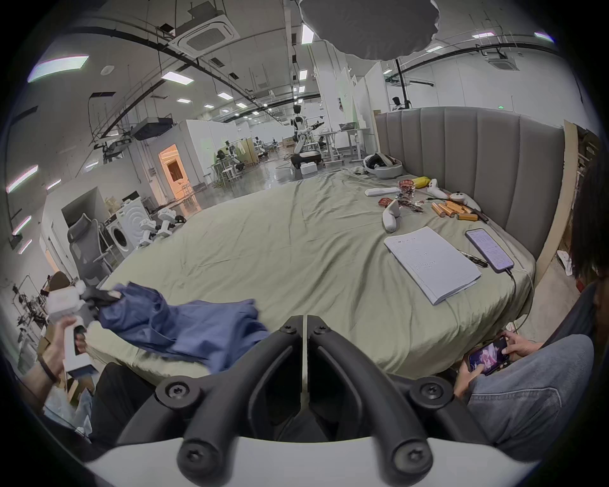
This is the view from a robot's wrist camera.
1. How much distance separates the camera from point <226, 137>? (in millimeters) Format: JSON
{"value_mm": 5991}
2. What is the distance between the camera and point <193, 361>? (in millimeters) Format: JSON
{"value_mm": 256}
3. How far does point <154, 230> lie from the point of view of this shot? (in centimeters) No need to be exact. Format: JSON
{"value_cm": 104}
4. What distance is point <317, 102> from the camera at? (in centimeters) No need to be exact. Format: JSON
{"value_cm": 543}
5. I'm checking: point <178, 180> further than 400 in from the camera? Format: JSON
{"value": false}
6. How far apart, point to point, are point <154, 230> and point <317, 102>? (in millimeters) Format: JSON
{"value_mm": 7012}
